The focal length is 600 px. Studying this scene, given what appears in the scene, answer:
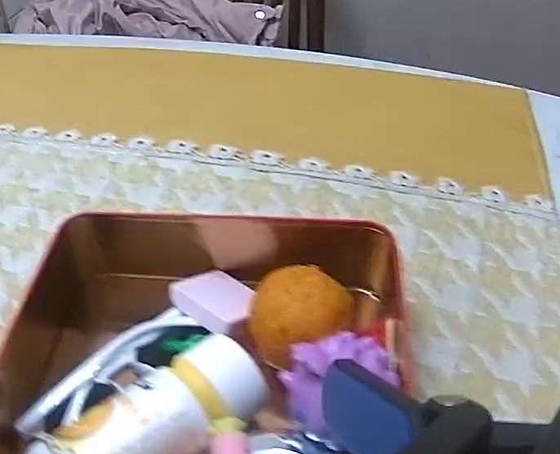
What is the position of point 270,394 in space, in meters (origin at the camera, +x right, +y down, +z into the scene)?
(-0.003, 0.081, 0.289)

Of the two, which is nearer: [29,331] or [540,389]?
[29,331]

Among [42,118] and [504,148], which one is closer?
[504,148]

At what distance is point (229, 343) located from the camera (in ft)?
0.901

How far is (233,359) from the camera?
0.269 metres

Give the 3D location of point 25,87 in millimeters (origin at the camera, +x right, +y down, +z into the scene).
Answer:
(-254, -144, 570)

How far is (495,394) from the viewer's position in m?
0.311

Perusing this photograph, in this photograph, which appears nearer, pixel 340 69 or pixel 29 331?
pixel 29 331

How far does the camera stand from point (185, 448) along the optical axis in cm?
24.6

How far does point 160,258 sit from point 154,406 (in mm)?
117

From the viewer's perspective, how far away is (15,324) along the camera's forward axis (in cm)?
26.6

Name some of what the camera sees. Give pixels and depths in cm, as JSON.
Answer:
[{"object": "red tray", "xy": [117, 274], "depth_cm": 35.7}, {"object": "pink block", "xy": [213, 298], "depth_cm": 32.1}, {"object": "orange ball", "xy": [300, 306], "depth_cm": 28.5}]

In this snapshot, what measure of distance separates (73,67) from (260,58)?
0.643 feet

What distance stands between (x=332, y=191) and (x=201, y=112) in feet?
0.502

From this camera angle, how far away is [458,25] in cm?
119.7

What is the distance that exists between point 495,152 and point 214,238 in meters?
0.265

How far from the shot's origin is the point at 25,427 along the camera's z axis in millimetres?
264

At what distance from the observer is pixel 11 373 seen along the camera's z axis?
262 mm
